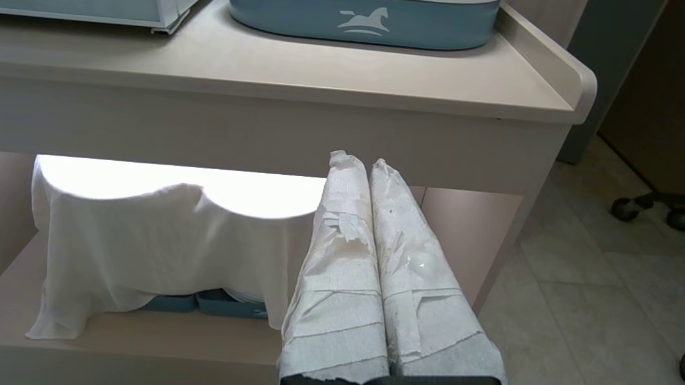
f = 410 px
**Question:** Less than 10 in from the camera: is that where point (124, 229) is?
a. No
b. Yes
**Answer:** a. No

**Question:** Less than 36 in from the camera: is that where point (490, 80) is?
a. No
b. Yes
**Answer:** b. Yes

**Question:** Less than 11 in from the camera: is that where point (148, 27) is?
a. Yes
b. No
**Answer:** b. No

**Question:** Less than 60 in from the camera: is that where point (618, 102) is?
a. No
b. Yes
**Answer:** a. No

**Question:** Less than 8 in from the camera: is that where point (395, 121) is?
a. Yes
b. No
**Answer:** b. No

**Question:** Less than 7 in from the camera: is that where point (375, 98) is?
a. No
b. Yes
**Answer:** a. No

**Question:** How far does the camera sit from point (118, 2)?
a. 33.0 in
b. 15.6 in
c. 69.9 in
d. 7.4 in
**Answer:** b. 15.6 in

